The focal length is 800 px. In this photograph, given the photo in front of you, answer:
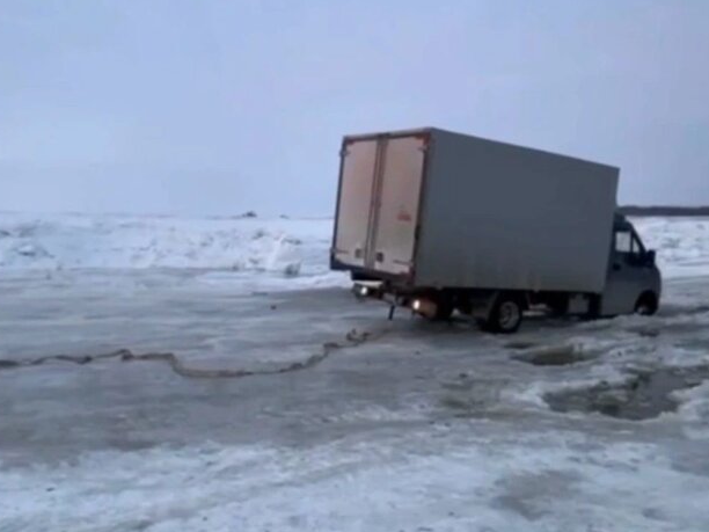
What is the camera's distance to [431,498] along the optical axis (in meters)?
5.76

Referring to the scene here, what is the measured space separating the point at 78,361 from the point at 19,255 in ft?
62.1

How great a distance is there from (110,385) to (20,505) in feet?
13.2

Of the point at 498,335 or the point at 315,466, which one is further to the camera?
the point at 498,335

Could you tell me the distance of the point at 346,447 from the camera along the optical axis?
7.02m

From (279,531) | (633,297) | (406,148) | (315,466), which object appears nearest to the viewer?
(279,531)

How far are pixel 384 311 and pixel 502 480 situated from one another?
11114mm

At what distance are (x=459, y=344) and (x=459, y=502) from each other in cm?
762

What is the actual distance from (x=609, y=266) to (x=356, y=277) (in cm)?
547

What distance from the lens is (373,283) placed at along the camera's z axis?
14585 millimetres

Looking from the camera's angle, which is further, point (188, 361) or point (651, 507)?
point (188, 361)

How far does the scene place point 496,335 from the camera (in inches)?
572

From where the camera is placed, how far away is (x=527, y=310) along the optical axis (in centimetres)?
1556

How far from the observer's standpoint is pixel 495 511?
557 cm

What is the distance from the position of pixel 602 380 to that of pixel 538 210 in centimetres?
532

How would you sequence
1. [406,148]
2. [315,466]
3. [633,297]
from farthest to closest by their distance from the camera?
[633,297] > [406,148] > [315,466]

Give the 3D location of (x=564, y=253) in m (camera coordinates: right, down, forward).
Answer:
(4.08, -0.25, 15.74)

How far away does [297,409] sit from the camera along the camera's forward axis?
27.8 ft

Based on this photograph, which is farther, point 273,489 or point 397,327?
point 397,327

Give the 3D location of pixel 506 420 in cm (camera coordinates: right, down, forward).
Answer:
(153, 155, 821)

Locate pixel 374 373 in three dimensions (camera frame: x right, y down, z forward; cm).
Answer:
(26, 140, 1057)

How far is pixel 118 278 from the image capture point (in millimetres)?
23681

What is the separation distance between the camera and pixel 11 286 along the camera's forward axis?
67.9 ft
